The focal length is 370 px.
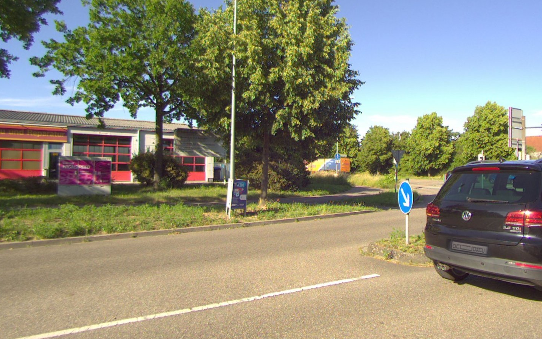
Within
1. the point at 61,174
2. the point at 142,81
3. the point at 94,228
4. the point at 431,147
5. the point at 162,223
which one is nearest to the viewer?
the point at 94,228

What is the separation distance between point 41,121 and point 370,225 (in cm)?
2573

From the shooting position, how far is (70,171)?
16793 mm

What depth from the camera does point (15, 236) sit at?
8487 mm

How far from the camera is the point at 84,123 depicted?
1120 inches

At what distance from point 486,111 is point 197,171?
49.1m

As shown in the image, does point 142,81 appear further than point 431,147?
No

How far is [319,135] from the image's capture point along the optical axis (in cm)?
1351

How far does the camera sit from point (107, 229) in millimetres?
9474

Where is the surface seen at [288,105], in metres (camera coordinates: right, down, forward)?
(0.63, -2.10, 12.67)

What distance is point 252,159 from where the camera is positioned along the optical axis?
21.9m

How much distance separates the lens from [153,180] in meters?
19.8

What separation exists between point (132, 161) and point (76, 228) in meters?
11.2

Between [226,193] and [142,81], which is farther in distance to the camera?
[142,81]

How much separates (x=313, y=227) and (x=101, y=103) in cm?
1563

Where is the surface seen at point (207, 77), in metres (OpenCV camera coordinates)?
(-2.13, -3.00, 12.78)

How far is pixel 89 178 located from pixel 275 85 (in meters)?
9.73

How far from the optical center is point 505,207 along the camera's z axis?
3.79 meters

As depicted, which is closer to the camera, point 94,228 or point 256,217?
point 94,228

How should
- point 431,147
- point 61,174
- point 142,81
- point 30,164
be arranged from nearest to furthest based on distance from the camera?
1. point 61,174
2. point 142,81
3. point 30,164
4. point 431,147

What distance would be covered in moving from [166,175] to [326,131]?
395 inches

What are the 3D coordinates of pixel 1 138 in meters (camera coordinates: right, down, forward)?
(-18.01, -2.03, 26.61)

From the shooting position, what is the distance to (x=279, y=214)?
1231 cm
